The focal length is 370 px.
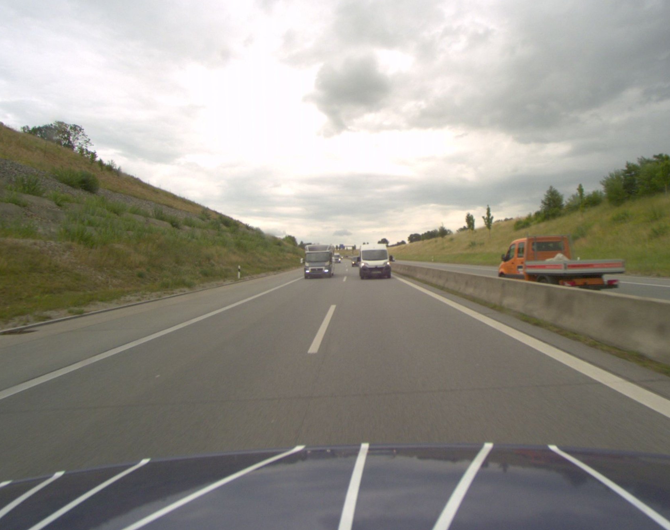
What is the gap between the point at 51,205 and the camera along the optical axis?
28.8 m

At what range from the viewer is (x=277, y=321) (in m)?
10.0

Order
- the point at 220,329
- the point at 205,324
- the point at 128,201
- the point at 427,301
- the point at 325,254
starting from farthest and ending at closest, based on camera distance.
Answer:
the point at 128,201 → the point at 325,254 → the point at 427,301 → the point at 205,324 → the point at 220,329

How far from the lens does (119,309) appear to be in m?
13.9

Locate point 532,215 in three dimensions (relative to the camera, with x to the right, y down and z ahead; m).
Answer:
(37.43, -9.20, 65.44)

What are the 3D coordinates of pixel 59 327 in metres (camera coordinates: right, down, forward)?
(-7.49, 1.72, 10.80)

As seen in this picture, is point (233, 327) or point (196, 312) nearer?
point (233, 327)

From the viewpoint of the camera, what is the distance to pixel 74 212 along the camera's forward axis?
30.2 m

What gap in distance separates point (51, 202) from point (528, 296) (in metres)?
33.3

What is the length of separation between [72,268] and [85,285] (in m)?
1.79

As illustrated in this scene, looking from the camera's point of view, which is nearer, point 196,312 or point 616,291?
point 616,291

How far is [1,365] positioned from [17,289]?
8.03m

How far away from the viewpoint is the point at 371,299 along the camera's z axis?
14.0 m

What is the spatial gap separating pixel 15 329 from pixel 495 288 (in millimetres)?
12962

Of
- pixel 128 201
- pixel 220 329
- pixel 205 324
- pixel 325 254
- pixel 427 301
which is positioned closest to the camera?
pixel 220 329

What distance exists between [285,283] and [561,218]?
47405mm

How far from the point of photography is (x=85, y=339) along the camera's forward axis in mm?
9032

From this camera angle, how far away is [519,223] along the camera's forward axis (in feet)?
209

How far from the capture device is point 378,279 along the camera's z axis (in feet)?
80.5

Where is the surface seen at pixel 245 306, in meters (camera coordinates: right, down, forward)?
(-3.18, 1.50, 13.68)

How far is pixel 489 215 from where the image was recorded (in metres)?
69.6

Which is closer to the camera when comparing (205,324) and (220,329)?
(220,329)

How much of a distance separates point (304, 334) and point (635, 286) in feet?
26.5
